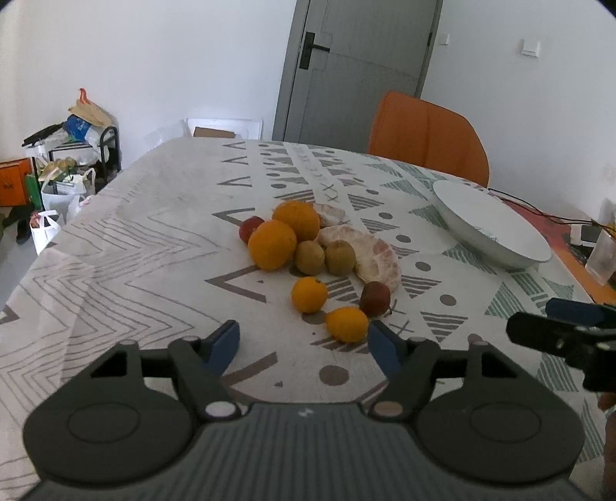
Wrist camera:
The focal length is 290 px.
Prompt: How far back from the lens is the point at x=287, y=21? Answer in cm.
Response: approximately 121.6 centimeters

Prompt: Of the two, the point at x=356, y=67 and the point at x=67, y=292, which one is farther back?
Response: the point at x=356, y=67

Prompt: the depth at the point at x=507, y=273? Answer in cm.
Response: approximately 29.8 centimeters

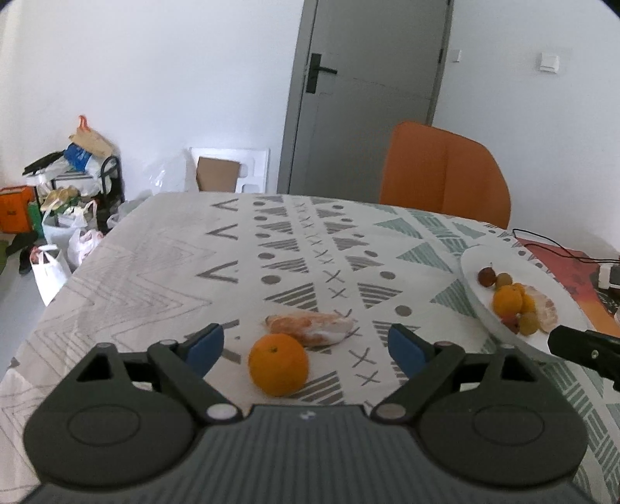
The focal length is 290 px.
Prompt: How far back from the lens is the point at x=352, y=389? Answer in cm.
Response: approximately 19.7 centimeters

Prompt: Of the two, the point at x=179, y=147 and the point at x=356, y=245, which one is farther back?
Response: the point at x=179, y=147

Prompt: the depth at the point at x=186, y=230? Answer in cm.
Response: approximately 34.3 centimeters

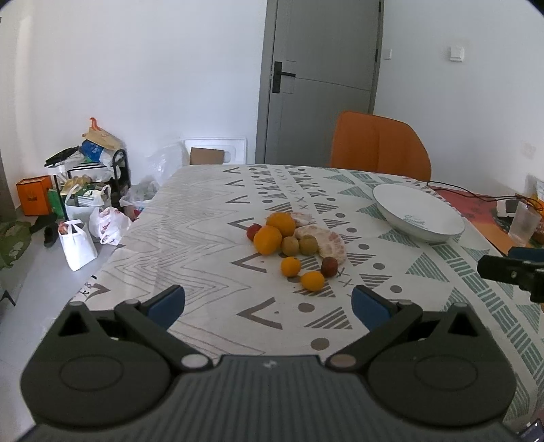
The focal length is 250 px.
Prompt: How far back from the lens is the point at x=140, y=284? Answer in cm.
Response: approximately 26.7 centimeters

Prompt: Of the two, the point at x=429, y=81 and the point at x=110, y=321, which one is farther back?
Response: the point at x=429, y=81

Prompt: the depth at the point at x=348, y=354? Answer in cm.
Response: approximately 6.2 centimeters

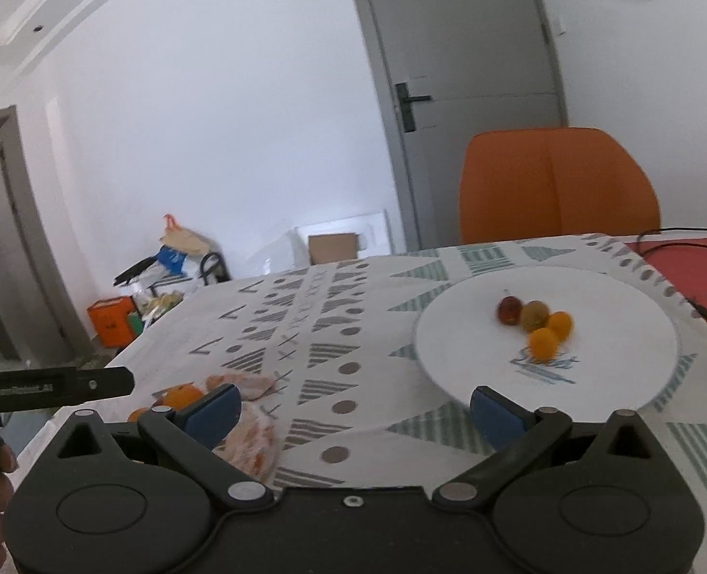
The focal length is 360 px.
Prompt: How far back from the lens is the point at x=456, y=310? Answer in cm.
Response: approximately 30.4 centimeters

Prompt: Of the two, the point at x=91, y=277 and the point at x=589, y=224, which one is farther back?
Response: the point at x=91, y=277

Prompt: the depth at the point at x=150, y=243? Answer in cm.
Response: approximately 202.2 centimeters

